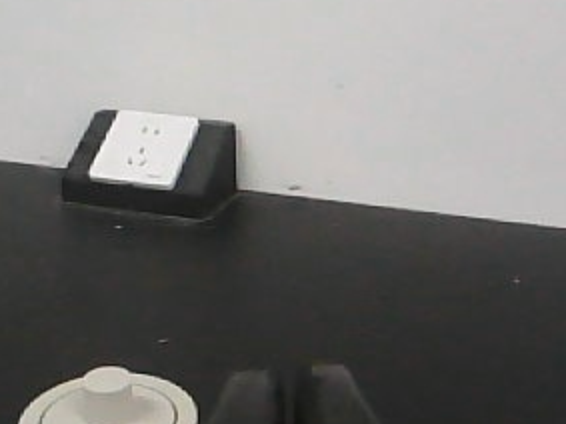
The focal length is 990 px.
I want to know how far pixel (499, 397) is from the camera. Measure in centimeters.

around 62.8 centimeters

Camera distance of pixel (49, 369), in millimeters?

around 655 millimeters

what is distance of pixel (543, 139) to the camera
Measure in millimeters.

around 872 millimeters

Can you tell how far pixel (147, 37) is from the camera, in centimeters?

around 95.4 centimeters

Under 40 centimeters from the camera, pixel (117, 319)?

no

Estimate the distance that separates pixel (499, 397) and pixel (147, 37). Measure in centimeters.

around 51.1 centimeters

